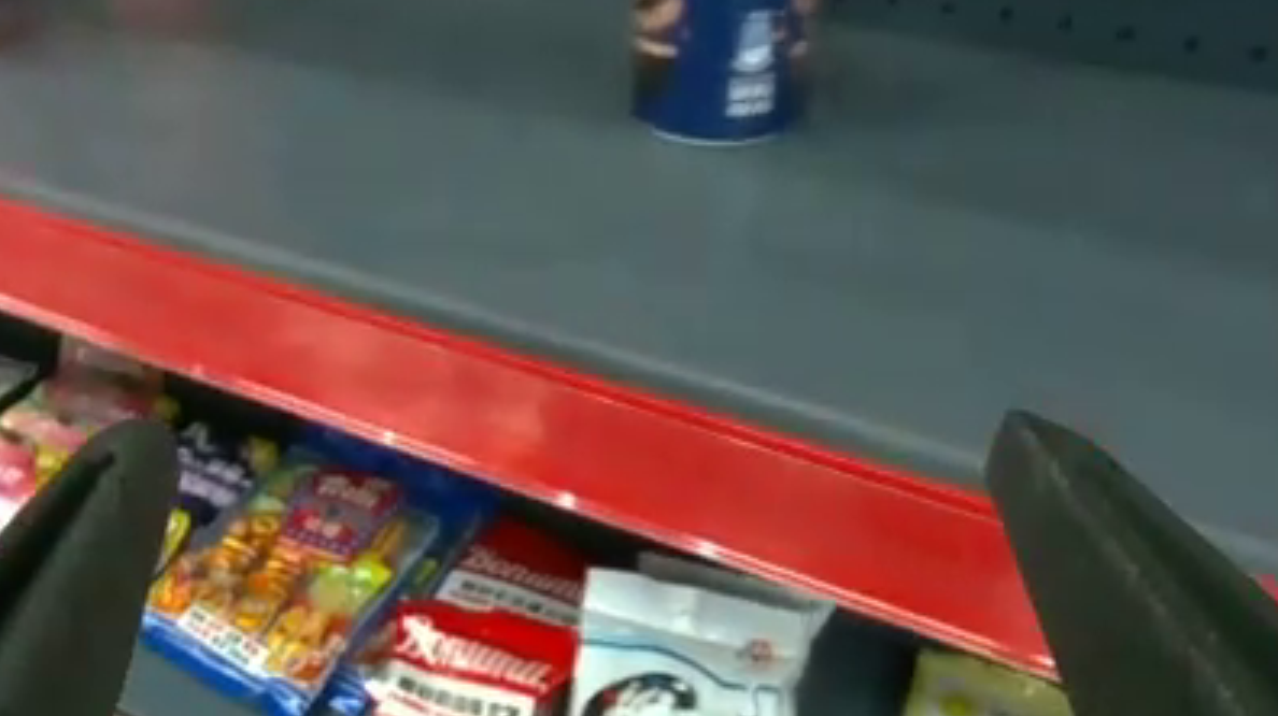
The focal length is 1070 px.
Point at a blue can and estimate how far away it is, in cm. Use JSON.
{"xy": [721, 20], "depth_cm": 37.4}
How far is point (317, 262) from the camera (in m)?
0.347
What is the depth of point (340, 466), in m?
0.830
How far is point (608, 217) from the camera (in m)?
0.373
